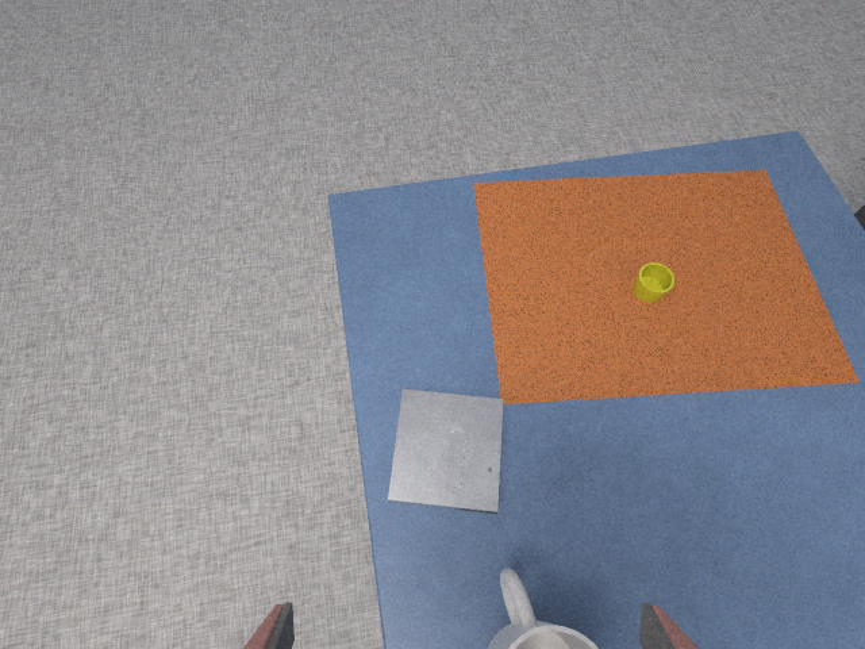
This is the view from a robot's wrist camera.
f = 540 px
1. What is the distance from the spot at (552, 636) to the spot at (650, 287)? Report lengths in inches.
12.9in
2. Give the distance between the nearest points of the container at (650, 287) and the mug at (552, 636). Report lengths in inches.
11.3in
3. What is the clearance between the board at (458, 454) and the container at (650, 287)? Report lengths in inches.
6.9in
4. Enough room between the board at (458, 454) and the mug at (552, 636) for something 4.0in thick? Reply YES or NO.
NO
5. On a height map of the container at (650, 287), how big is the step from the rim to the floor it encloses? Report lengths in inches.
0.8in
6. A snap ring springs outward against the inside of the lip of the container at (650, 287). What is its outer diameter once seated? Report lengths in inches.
1.1in
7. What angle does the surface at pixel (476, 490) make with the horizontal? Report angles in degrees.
0°
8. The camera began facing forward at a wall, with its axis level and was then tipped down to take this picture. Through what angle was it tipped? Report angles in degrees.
64°
